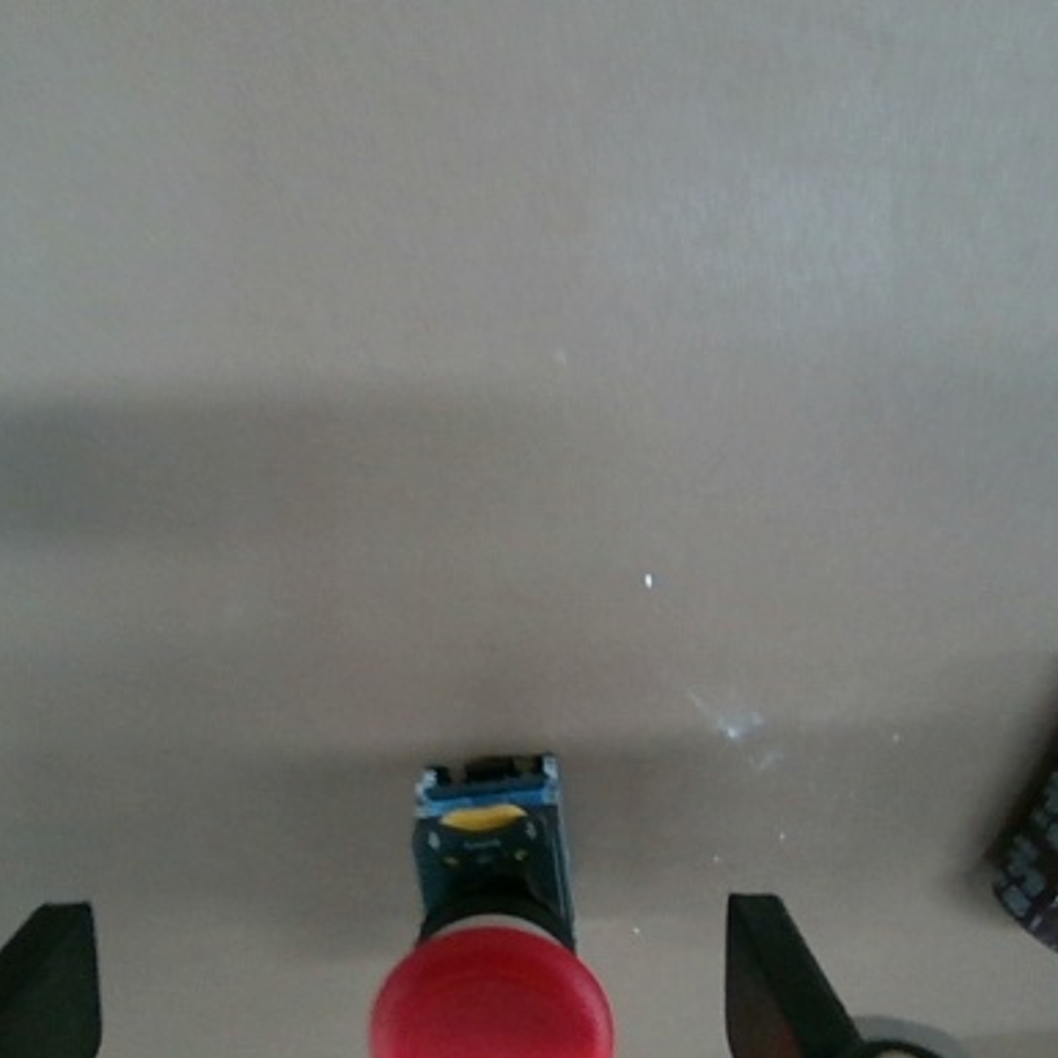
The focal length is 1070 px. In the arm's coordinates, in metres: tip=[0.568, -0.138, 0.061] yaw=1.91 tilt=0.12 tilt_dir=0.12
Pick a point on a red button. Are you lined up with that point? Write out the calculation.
Red button: pixel (490, 1037)
Spot straight below the gripper: (436, 792)
Offset right in the image ≈ 0.011 m
Offset up in the image ≈ -0.020 m
Image right, in the arm's axes = (cos(yaw), sin(yaw)) = (cos(1.91), sin(1.91)) = (-0.333, 0.943)
Image up, in the arm's axes = (-sin(yaw), cos(yaw)) = (-0.943, -0.333)
Move = offset right · image right + offset up · image up = 0.011 · (-0.333, 0.943) + (-0.020) · (-0.943, -0.333) = (0.015, 0.017) m
Goal = tip + move = (0.568, -0.138) + (0.015, 0.017) = (0.583, -0.121) m
Distance to move = √(0.015² + 0.017²) = 0.023 m
Lined up (within 0.02 m)? 0.023 ≥ 0.02, so no
